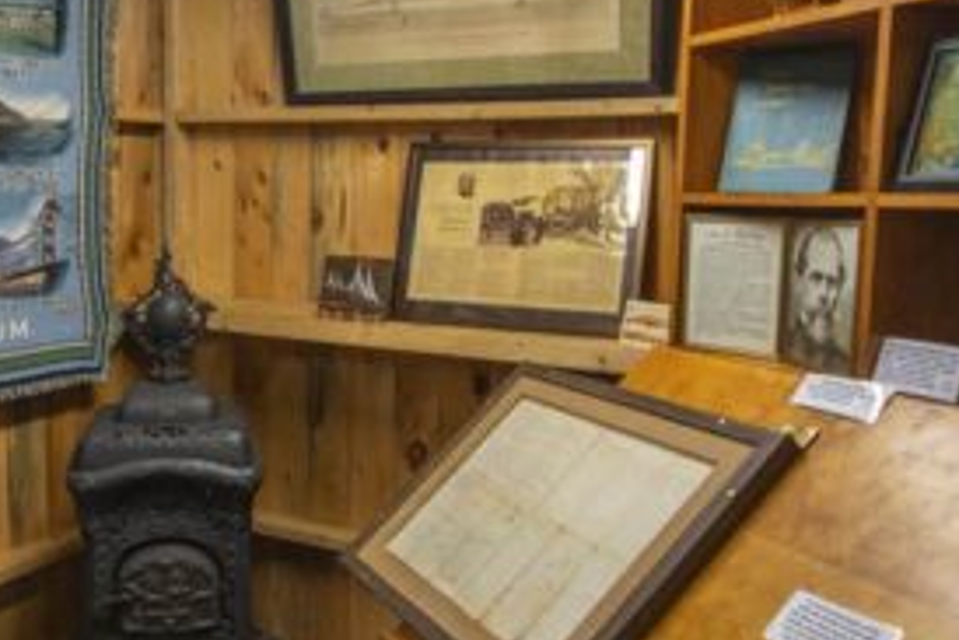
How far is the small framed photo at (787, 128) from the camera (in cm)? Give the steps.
Endpoints: (787, 48), (787, 193)
Actual size: about 25.6 cm
Size in pixels = 193 - 48 = 145 px
Focal length: about 980 px
Depth = focal length * actual size / size in pixels = 980 * 25.6 / 145 = 173.0 cm
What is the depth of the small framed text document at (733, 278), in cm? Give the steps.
Endpoints: (731, 215), (731, 353)
Actual size: about 24.4 cm
Size in pixels = 353 - 215 = 138 px
Depth = focal length * actual size / size in pixels = 980 * 24.4 / 138 = 173.3 cm
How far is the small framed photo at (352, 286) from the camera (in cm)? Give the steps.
Endpoints: (318, 286), (395, 286)
Actual size: about 19.8 cm
Size in pixels = 395 - 318 = 77 px
Depth = focal length * actual size / size in pixels = 980 * 19.8 / 77 = 252.0 cm
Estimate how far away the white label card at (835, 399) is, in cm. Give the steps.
Endpoints: (796, 385), (886, 407)
Actual size: about 13.4 cm
Size in pixels = sqrt((886 - 796)^2 + (407 - 385)^2) = 93 px
Depth = focal length * actual size / size in pixels = 980 * 13.4 / 93 = 141.2 cm
